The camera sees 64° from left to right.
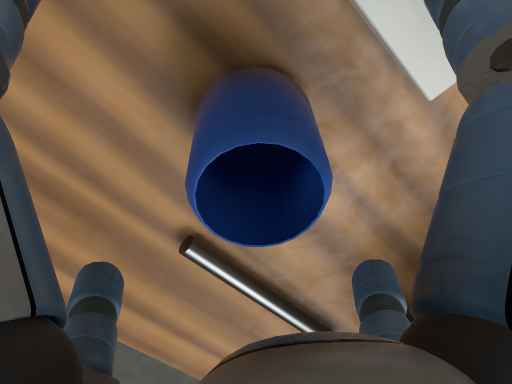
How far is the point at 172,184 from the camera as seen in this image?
0.347 meters

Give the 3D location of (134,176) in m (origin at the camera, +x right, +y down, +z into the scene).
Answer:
(-0.100, -0.013, 0.340)

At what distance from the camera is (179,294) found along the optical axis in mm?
431

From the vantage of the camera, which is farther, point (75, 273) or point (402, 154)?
point (75, 273)

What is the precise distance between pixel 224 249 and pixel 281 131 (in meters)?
0.205

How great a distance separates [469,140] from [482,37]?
28 mm

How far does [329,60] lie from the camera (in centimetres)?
28.8

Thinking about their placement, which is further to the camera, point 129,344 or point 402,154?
point 129,344

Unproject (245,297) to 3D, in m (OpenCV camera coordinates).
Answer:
(-0.011, 0.112, 0.438)

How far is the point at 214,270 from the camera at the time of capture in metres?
0.383

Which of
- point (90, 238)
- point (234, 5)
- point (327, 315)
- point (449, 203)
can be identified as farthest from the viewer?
point (327, 315)

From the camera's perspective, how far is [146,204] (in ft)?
1.176

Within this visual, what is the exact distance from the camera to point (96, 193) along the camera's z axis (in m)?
0.349

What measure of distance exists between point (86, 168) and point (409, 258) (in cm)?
31.2

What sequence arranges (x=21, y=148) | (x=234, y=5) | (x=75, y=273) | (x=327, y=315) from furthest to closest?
(x=327, y=315) → (x=75, y=273) → (x=21, y=148) → (x=234, y=5)

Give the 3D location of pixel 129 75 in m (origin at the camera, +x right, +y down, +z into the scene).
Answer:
(-0.089, -0.082, 0.289)

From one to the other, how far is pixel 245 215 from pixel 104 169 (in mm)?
132

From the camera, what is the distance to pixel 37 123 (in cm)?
30.9

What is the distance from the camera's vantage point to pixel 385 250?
0.403m

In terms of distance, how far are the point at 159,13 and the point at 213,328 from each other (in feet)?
1.110

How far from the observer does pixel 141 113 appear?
12.08 inches

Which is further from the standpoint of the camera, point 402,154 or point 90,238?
point 90,238

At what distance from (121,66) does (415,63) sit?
191 mm
